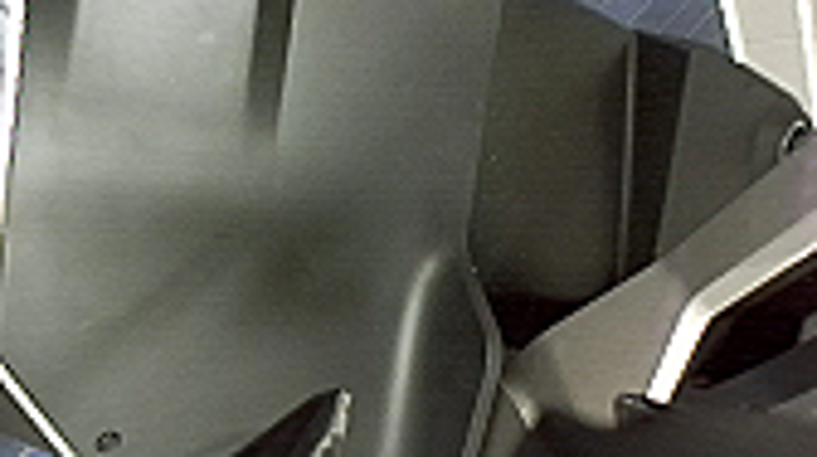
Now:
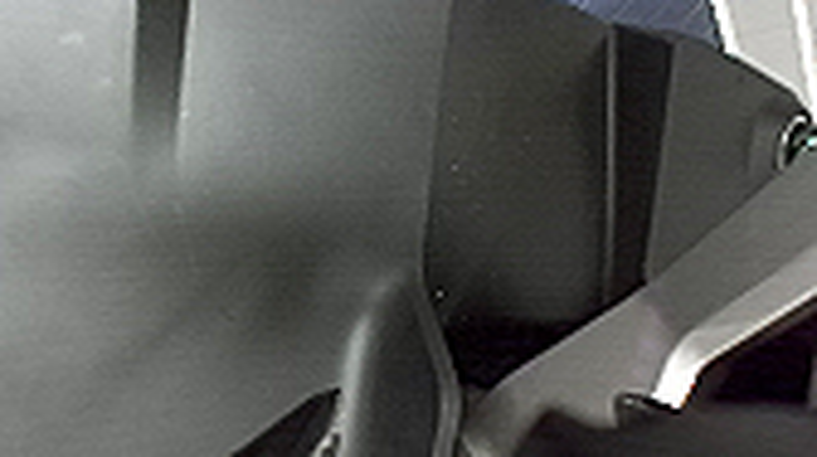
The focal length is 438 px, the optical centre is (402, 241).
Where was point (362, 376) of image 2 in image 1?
[416, 333]
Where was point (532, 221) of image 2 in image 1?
[557, 207]
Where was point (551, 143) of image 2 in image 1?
[576, 138]
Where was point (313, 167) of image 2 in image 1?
[383, 152]
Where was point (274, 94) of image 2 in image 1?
[355, 89]
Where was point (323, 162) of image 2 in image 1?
[391, 148]
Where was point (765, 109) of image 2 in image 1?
[768, 111]
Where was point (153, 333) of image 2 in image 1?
[252, 286]
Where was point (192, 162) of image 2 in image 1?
[288, 145]
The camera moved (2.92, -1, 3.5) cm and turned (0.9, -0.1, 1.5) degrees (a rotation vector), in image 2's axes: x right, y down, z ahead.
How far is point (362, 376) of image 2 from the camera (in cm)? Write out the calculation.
Match in image 1: (416, 333)
Lens distortion: small
Corrected for the turn = (416, 333) rotated by (-0.9, 0.1, -1.5) degrees = (419, 340)
Parallax in x = 419 - 362 = 57 px
Pixels from centre = 419 - 402 = 17 px
Depth = (focal length * move right - pixels from centre * move ahead) / parallax = (438 * 2.92 - 17 * 3.5) / 57 = (1278.96 - 59.5) / 57 = 1219.46 / 57 = 21.4 cm
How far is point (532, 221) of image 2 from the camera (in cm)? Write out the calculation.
Match in image 1: (557, 207)
Lens distortion: small
Corrected for the turn = (557, 207) rotated by (-0.9, 0.1, -1.5) degrees = (557, 210)
Parallax in x = 557 - 532 = 25 px
Pixels from centre = 557 - 402 = 155 px
Depth = (focal length * move right - pixels from centre * move ahead) / parallax = (438 * 2.92 - 155 * 3.5) / 25 = (1278.96 - 542.5) / 25 = 736.46 / 25 = 29.5 cm
